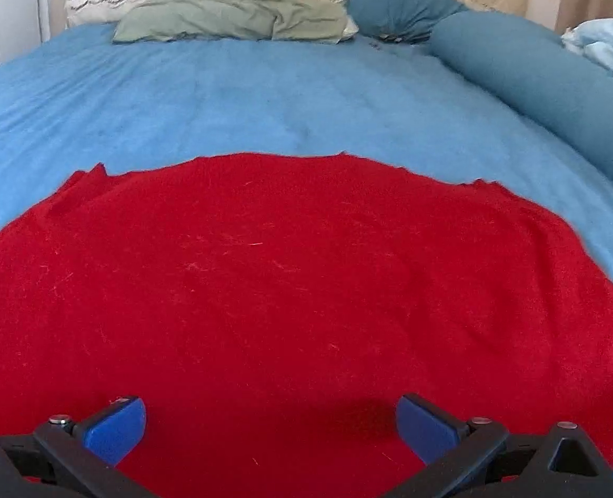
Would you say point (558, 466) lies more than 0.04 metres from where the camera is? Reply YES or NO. YES
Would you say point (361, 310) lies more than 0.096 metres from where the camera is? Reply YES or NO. YES
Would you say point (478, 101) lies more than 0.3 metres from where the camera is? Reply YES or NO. YES
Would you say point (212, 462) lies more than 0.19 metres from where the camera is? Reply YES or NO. NO
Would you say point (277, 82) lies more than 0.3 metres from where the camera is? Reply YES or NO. YES
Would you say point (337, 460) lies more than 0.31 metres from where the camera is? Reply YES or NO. NO
